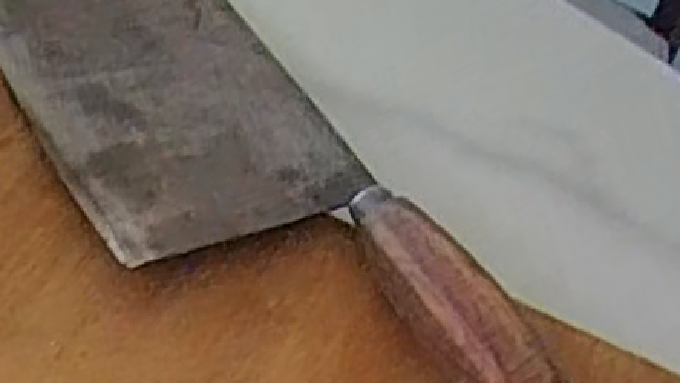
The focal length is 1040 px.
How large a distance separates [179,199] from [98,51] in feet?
0.304

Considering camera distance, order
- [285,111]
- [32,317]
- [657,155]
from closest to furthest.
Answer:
[32,317] → [285,111] → [657,155]

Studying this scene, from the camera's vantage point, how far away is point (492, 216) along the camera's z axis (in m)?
0.461

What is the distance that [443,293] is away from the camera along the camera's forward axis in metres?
0.324

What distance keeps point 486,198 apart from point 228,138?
135mm

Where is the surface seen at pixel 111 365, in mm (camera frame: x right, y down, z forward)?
(-71, 54, 318)

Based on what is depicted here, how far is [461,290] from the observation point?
32.5cm

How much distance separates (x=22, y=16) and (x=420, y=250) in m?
0.197

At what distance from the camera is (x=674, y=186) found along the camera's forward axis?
497 mm

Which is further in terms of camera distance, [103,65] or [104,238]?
[103,65]

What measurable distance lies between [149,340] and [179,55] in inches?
5.44

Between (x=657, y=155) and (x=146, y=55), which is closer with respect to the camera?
(x=146, y=55)

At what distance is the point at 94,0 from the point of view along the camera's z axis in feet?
1.439

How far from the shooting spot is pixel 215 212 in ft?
1.157

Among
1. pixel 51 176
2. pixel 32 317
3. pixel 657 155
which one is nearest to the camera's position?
pixel 32 317

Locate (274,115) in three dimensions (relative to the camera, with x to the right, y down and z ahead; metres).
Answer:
(-0.025, -0.029, 0.400)

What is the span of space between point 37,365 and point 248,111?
13.3 cm

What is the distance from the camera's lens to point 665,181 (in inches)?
19.73

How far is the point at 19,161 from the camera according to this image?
360 millimetres

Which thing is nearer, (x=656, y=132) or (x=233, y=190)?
(x=233, y=190)

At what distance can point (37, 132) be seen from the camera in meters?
0.369

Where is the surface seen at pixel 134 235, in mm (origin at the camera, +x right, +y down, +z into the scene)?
(-68, 14, 338)

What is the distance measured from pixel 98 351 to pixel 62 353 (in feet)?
0.037
